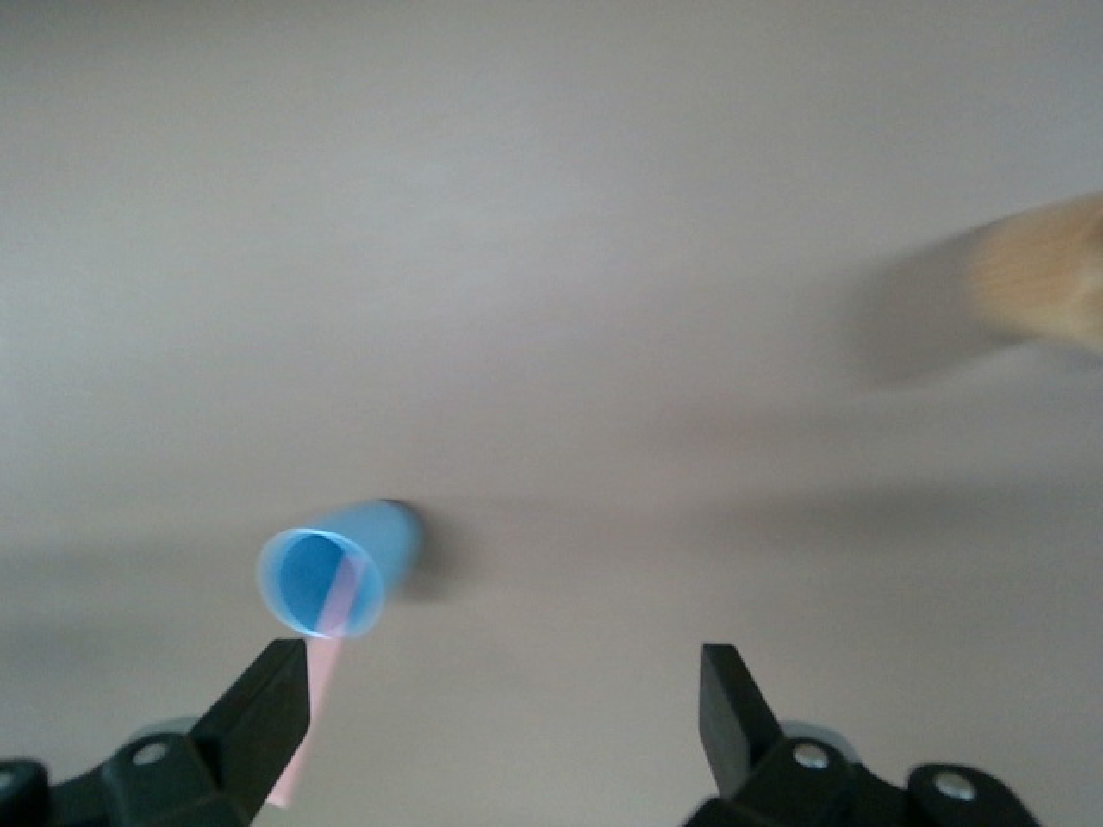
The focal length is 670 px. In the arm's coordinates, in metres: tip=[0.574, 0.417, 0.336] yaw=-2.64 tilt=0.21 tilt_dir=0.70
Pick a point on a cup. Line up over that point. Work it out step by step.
Cup: pixel (336, 571)
Spot straight below the gripper: (631, 424)
Gap right in the picture ≈ -0.220 m
Gap up in the picture ≈ -0.110 m
Picture right, in the arm's axes = (cos(yaw), sin(yaw)) = (cos(-2.64), sin(-2.64)) = (-0.877, -0.481)
Picture up, in the arm's axes = (-sin(yaw), cos(yaw)) = (0.481, -0.877)
Move = gap right × picture right + gap up × picture up = -0.220 × (-0.877, -0.481) + (-0.110) × (0.481, -0.877) = (0.140, 0.202) m
Target = tip + move = (0.574, 0.417) + (0.140, 0.202) = (0.714, 0.619) m
Length of the move = √(0.140² + 0.202²) = 0.246 m
Lined up already (within 0.02 m)? 0.246 ≥ 0.02, so no
